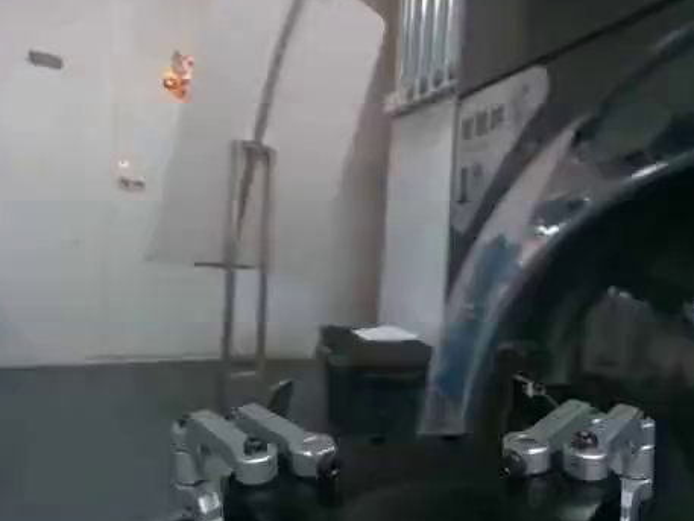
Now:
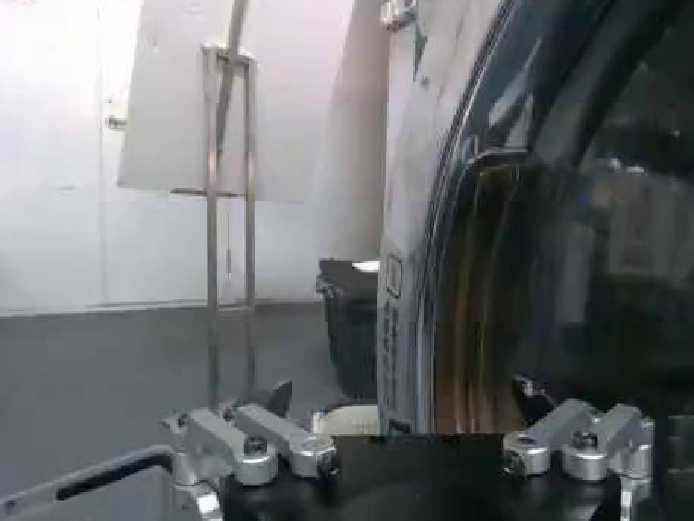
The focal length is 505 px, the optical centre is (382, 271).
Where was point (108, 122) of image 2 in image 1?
[119, 182]
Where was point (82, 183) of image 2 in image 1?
[91, 238]
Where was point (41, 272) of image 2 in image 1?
[43, 324]
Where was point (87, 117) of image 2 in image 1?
[100, 178]
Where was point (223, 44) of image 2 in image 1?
[249, 138]
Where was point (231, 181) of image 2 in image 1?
[247, 255]
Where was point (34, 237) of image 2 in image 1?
[39, 290]
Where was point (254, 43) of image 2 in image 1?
[275, 135]
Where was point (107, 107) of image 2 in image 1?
[119, 168]
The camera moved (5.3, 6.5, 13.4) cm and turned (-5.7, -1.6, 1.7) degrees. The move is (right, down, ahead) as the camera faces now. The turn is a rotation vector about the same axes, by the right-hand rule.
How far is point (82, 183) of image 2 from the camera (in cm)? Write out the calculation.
Match in image 1: (91, 238)
Lens distortion: small
Without the rotation = (91, 238) rotated by (5.7, 1.6, -1.7) degrees = (105, 196)
Disparity in x = 105 - 82 = 23 px
Pixels from centre = 105 - 382 = -277 px
Depth = (focal length * move right - pixels from centre * move ahead) / disparity = (505 * 5.3 - (-277) * 13.4) / 23 = (2676.5 - (-3711.8)) / 23 = 6388.3 / 23 = 277.8 cm
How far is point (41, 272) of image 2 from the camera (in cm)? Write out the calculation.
Match in image 1: (43, 324)
Lens distortion: small
Without the rotation = (43, 324) rotated by (5.7, 1.6, -1.7) degrees = (66, 283)
Disparity in x = 66 - 41 = 25 px
Pixels from centre = 66 - 382 = -316 px
Depth = (focal length * move right - pixels from centre * move ahead) / disparity = (505 * 5.3 - (-316) * 13.4) / 25 = (2676.5 - (-4234.4)) / 25 = 6910.9 / 25 = 276.4 cm
